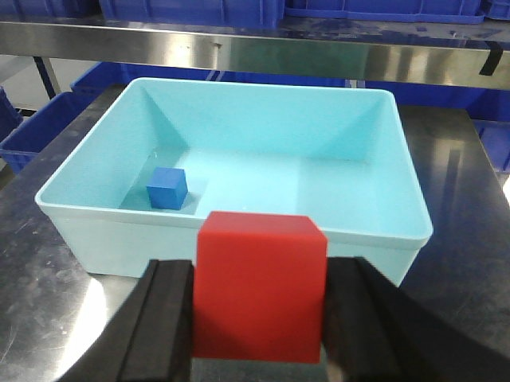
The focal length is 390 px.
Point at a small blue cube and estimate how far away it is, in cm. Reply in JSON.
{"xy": [166, 189], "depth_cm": 43.4}
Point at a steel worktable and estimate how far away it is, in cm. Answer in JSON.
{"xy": [56, 278], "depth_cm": 38.1}
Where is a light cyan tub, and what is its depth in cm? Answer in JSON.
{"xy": [271, 187], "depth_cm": 48.3}
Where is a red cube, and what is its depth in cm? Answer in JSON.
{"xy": [262, 290], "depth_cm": 10.0}
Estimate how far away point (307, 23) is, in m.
0.680
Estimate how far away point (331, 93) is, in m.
0.475
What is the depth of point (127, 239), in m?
0.342
